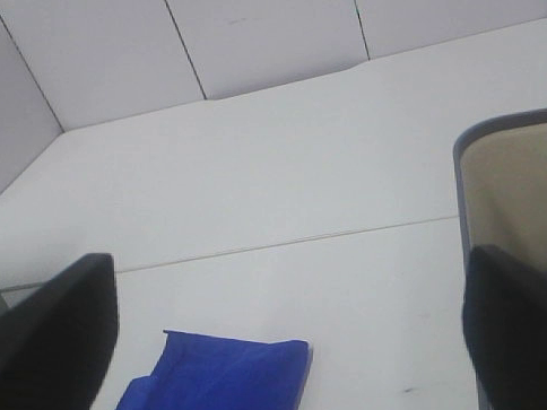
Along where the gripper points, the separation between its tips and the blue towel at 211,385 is 30.7 centimeters.
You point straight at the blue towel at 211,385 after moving 6.2 centimeters to the left and 32.1 centimeters down.
